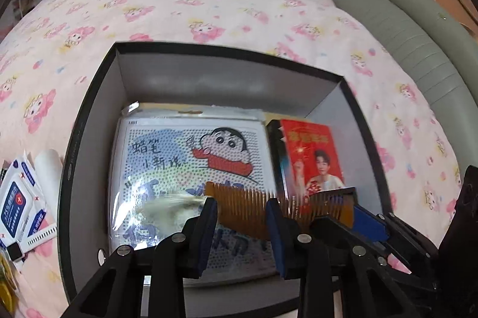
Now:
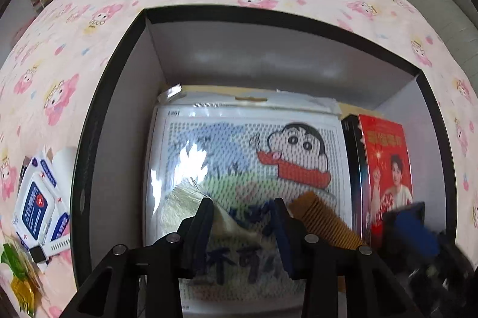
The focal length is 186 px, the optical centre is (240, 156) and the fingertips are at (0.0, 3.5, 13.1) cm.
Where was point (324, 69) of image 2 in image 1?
[250, 86]
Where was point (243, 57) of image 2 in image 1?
[188, 80]
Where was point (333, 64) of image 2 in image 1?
[257, 82]
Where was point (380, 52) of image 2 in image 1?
[307, 70]
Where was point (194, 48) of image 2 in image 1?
[151, 74]
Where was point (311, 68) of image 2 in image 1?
[239, 87]
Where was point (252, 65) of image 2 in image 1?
[194, 87]
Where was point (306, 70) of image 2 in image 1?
[235, 88]
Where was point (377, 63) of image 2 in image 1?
[302, 78]
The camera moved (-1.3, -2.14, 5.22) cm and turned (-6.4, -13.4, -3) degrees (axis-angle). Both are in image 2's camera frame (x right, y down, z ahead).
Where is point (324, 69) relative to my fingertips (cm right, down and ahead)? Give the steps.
In image 1: (250, 86)
Lens distortion: too large to triangulate
Estimated depth: about 19.8 cm
Right of the camera: about 10.6 cm
Down from the camera: about -11.0 cm
From the fingertips = (right, down, depth) - fingertips = (10.6, -11.0, 19.8) - (0.0, 3.5, 13.1) = (10.6, -14.5, 6.7) cm
Would the fingertips close on that exact spot? no
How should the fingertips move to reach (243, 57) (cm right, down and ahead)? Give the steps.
In image 1: (188, 80)
Lens distortion: too large to triangulate
Estimated depth: about 18.9 cm
Right of the camera: about 0.4 cm
Down from the camera: about -11.3 cm
From the fingertips = (right, down, depth) - fingertips = (0.4, -11.3, 18.9) - (0.0, 3.5, 13.1) = (0.4, -14.8, 5.8) cm
Would the fingertips close on that exact spot? no
